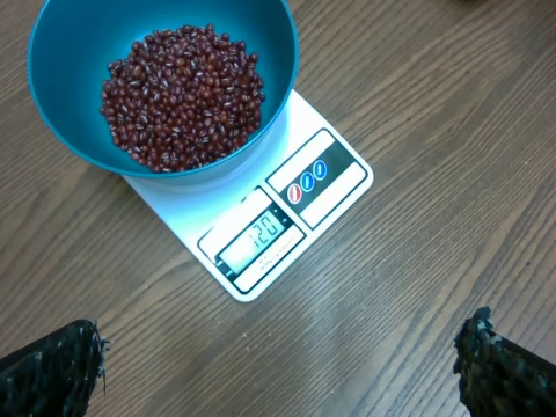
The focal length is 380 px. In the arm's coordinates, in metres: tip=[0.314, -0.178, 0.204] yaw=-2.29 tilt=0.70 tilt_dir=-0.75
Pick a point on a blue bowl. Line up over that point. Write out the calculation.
Blue bowl: at (86, 29)
Spot straight below the gripper: (276, 315)
Error right in the image ≈ -0.139 m
Error up in the image ≈ 0.198 m
Image right, in the arm's axes = (cos(yaw), sin(yaw)) = (cos(-2.29), sin(-2.29)) = (-0.659, -0.752)
Image up, in the arm's axes = (-sin(yaw), cos(yaw)) = (0.752, -0.659)
Move = error right × image right + error up × image up = -0.139 × (-0.659, -0.752) + 0.198 × (0.752, -0.659) = (0.240, -0.026) m
Goal = tip + move = (0.314, -0.178) + (0.240, -0.026) = (0.554, -0.204) m
Distance to move = √(0.240² + (-0.026)²) = 0.241 m
Lined up to begin with (within 0.02 m)? 0.241 ≥ 0.02, so no
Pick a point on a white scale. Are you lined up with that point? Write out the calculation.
White scale: at (250, 218)
Spot straight below the gripper: (276, 315)
Error right in the image ≈ -0.021 m
Error up in the image ≈ 0.074 m
Image right, in the arm's axes = (cos(yaw), sin(yaw)) = (cos(-2.29), sin(-2.29)) = (-0.659, -0.752)
Image up, in the arm's axes = (-sin(yaw), cos(yaw)) = (0.752, -0.659)
Move = error right × image right + error up × image up = -0.021 × (-0.659, -0.752) + 0.074 × (0.752, -0.659) = (0.069, -0.033) m
Goal = tip + move = (0.314, -0.178) + (0.069, -0.033) = (0.383, -0.211) m
Distance to move = √(0.069² + (-0.033)²) = 0.076 m
Lined up (within 0.02 m)? 0.076 ≥ 0.02, so no
